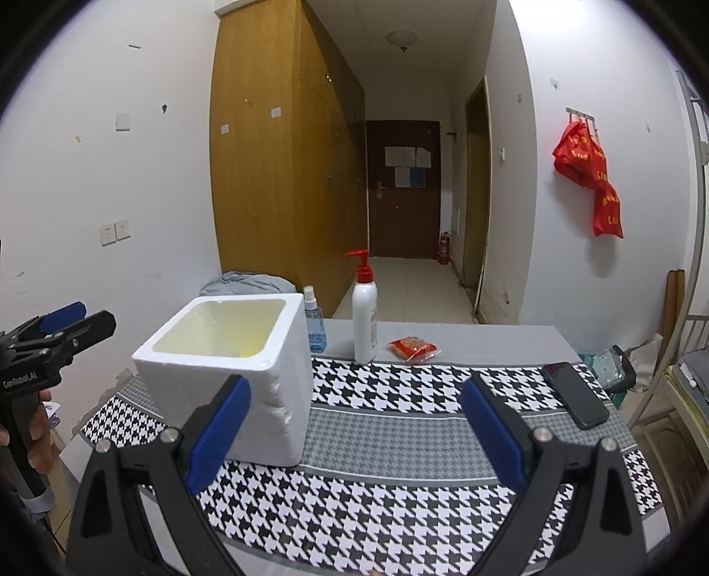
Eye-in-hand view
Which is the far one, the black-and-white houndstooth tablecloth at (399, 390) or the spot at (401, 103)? Checking the black-and-white houndstooth tablecloth at (399, 390) against the spot at (401, 103), the farther from the camera turns out to be the spot at (401, 103).
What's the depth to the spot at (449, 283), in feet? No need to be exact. Seen from the camera, the spot at (449, 283) lies at a depth of 10 ft.
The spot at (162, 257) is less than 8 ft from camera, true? Yes
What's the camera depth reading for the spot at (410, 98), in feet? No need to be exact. From the viewpoint of this photo, the spot at (410, 98) is 10 ft away.
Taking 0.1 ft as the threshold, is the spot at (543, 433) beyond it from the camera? Yes
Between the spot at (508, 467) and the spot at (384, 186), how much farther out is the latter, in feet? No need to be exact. Subtracting the depth of the spot at (508, 467) from that of the spot at (384, 186) gives 12 ft.
